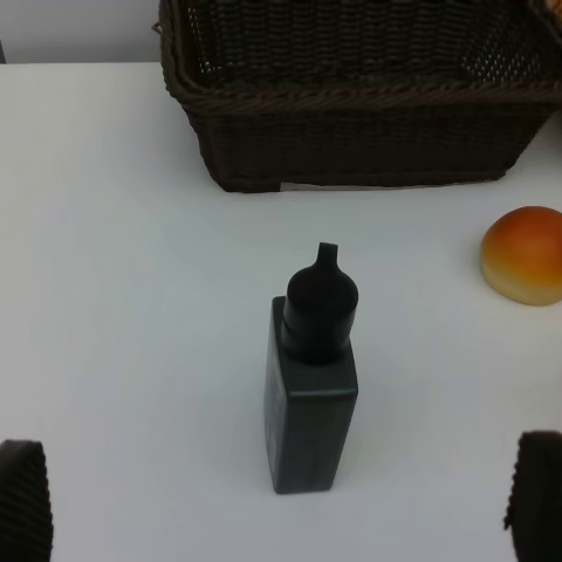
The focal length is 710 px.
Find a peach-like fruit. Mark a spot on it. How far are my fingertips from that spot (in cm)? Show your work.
Where the fingertips would meet: pixel (279, 458), depth ~ 12.4 cm
Peach-like fruit: pixel (534, 253), depth ~ 45.7 cm
Ahead = object depth - fingertip depth = 45.7 - 12.4 = 33.3 cm
Right of the fingertips ~ 17.2 cm
Down from the fingertips ~ -5.1 cm
Straight-line distance = sqrt(ahead**2 + right**2 + down**2) = sqrt(33.3**2 + 17.2**2 + (-5.1)**2) = 37.8 cm
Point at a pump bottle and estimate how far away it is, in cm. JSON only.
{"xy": [313, 388], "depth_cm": 29.3}
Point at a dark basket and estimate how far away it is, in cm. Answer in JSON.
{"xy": [371, 141], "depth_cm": 49.3}
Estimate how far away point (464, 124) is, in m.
0.489
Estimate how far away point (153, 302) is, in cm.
46.5
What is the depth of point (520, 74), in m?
0.561
